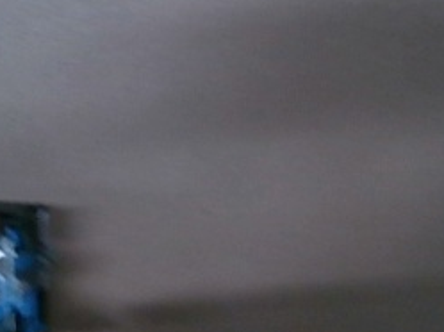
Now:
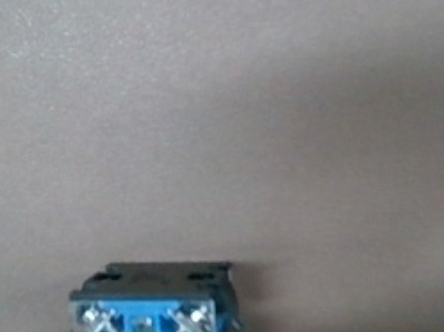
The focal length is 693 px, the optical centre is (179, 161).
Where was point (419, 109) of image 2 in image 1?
[167, 73]
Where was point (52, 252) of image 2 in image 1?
out of view
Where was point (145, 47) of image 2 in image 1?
out of view
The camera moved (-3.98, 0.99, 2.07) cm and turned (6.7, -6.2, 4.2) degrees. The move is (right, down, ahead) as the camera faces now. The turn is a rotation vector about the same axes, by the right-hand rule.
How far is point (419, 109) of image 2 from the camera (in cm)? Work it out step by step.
Match in image 1: (167, 73)
Lens distortion: small
Without the rotation = (167, 73) rotated by (-6.7, 6.2, -4.2) degrees = (239, 153)
Disparity in x = 239 − 419 = -180 px
Pixels from centre = 239 − 179 = 60 px
Depth = (focal length × move right − pixels from centre × move ahead) ÷ disparity = (693 × (-3.98) − 60 × 2.07) ÷ (-180) = (-2758.14 − 124.2) ÷ (-180) = -2882.34 ÷ (-180) = 16.0 cm
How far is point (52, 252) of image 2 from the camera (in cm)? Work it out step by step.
Match in image 1: out of view, so can't triangulate
Estimated depth ≈ 18.5 cm
